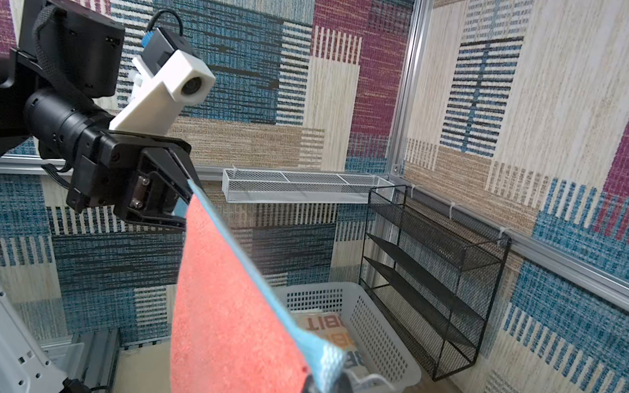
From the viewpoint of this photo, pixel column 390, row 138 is 36.6 inches away.
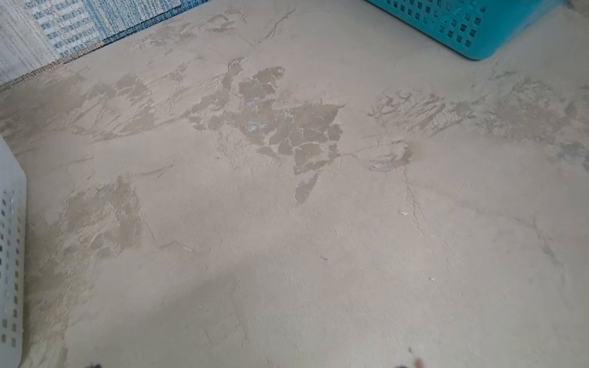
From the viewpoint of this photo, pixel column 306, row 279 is 9.9 inches away.
